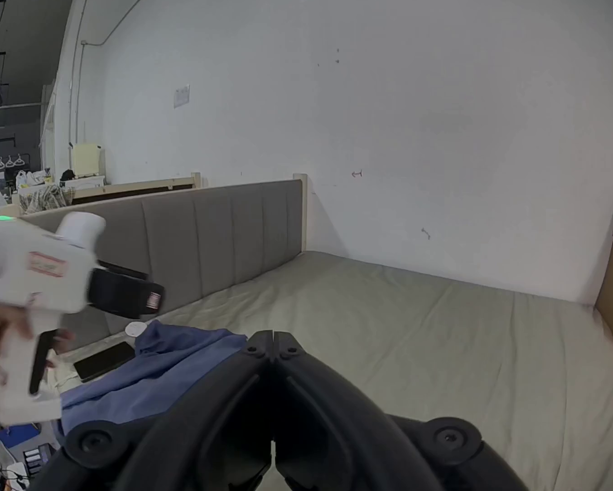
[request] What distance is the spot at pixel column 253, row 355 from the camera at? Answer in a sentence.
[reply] It's roughly 9.0 centimetres from the lens.
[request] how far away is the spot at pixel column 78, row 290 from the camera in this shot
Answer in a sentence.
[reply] I'd say 16.6 centimetres.
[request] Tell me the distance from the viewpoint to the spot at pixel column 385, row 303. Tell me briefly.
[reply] 81.5 centimetres or so.
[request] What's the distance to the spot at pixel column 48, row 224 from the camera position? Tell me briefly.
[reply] Estimated at 37.7 centimetres.
